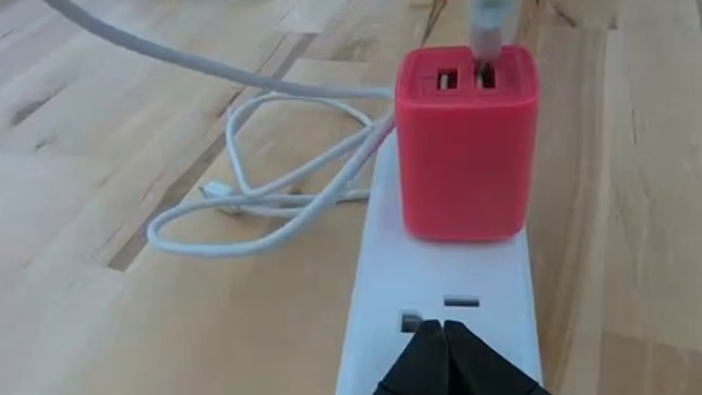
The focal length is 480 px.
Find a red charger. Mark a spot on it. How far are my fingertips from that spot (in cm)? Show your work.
Where the fingertips would meet: at (443, 346), depth ≈ 11.0 cm
Red charger: at (465, 109), depth ≈ 10.6 cm
Ahead = object depth − fingertip depth = 10.6 − 11.0 = -0.4 cm
Right of the fingertips ≈ 0.5 cm
Down from the fingertips ≈ -5.3 cm
Total distance = √(ahead² + right² + down²) = √((-0.4)² + 0.5² + (-5.3)²) = 5.3 cm
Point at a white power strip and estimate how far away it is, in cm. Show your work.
Location: (422, 279)
Edges: (355, 282), (532, 312)
Apparent span = √((532 − 355)² + (312 − 282)²) = 180 px
Real span ≈ 4.6 cm
Distance = focal length × real span / apparent span = 480 × 4.6 / 180 = 12.3 cm
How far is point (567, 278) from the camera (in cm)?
16.5
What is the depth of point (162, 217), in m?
0.192
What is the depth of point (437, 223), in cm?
12.7
